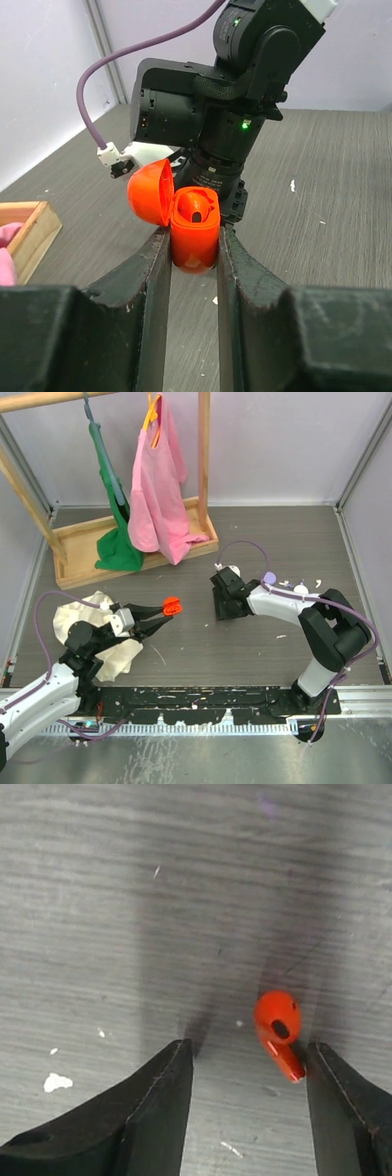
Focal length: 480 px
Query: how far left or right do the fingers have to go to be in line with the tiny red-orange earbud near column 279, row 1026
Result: It's 0.9 centimetres to the right.
